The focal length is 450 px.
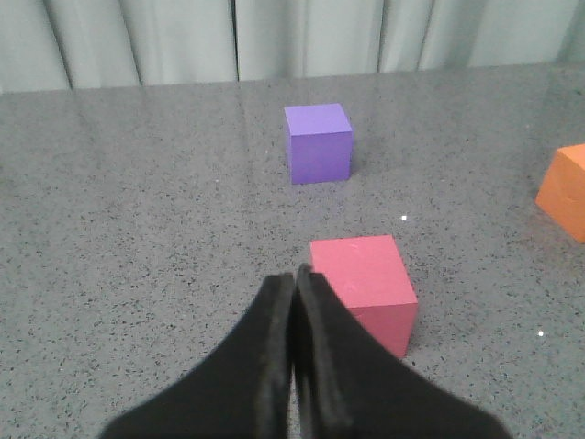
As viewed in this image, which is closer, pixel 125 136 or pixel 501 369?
pixel 501 369

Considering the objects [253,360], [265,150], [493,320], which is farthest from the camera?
[265,150]

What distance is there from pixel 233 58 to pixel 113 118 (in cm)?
18.9

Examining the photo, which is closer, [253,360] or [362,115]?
[253,360]

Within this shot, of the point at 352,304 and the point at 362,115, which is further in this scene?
the point at 362,115

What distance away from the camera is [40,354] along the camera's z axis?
32.8 centimetres

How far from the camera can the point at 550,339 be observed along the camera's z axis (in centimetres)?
32.5

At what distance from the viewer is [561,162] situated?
391 millimetres

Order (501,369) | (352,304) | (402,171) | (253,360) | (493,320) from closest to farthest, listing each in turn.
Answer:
1. (253,360)
2. (352,304)
3. (501,369)
4. (493,320)
5. (402,171)

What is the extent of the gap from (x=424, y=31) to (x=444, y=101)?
0.407 feet

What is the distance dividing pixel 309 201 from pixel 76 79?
1.418 feet

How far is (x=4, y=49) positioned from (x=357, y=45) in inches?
19.12

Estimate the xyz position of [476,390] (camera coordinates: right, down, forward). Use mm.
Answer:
(119, 110, 299)

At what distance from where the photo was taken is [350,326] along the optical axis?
90 mm

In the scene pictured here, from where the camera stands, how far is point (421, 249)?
39.4cm

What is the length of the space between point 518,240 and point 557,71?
0.403 meters

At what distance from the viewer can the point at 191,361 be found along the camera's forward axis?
1.067 ft

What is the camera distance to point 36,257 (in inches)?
15.76

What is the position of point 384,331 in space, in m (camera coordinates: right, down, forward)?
(0.060, 0.072, 0.297)

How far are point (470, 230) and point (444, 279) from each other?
0.069 meters

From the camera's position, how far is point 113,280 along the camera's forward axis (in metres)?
0.377

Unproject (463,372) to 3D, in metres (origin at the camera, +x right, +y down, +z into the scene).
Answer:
(0.114, 0.102, 0.309)

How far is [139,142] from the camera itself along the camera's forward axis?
539 mm
